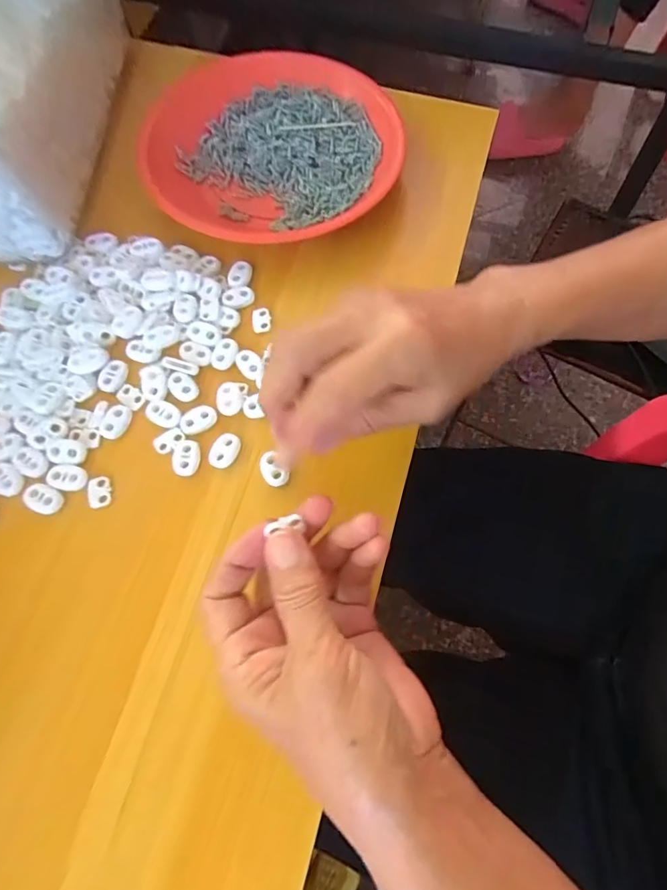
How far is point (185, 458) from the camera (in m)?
0.297
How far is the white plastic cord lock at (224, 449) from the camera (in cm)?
30.3
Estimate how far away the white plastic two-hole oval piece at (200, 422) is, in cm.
30.9
